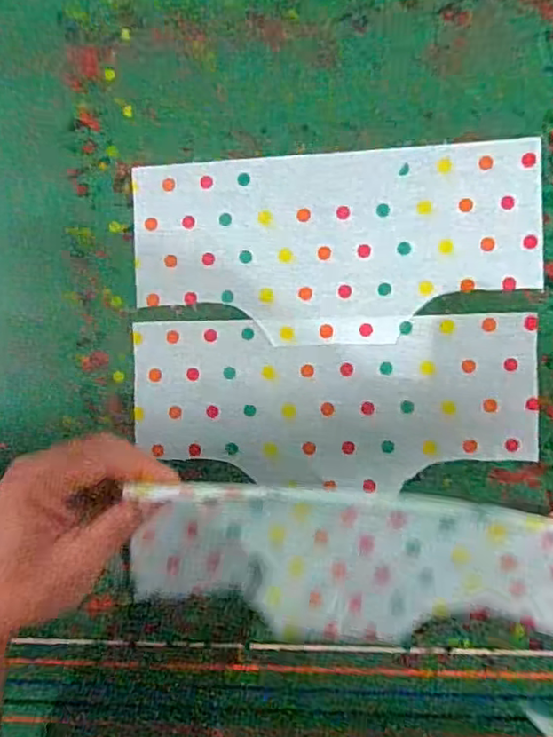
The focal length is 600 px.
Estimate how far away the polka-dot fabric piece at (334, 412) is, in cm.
43.7
